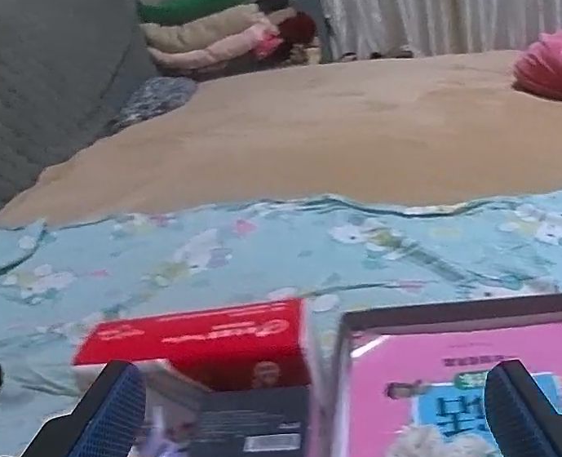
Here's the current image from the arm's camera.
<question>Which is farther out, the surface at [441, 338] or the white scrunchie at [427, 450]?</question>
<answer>The surface at [441, 338] is further away.</answer>
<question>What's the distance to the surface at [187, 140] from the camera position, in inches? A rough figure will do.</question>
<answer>Roughly 45 in from the viewpoint.</answer>
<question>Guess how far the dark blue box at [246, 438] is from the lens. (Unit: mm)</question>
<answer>It's 279 mm away.</answer>
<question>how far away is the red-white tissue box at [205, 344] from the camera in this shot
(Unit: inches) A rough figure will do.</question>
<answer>Approximately 13 in.</answer>
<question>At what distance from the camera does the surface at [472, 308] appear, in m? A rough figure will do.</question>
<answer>Estimated at 0.40 m.</answer>
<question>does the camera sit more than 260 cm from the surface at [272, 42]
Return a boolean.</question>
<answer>False</answer>
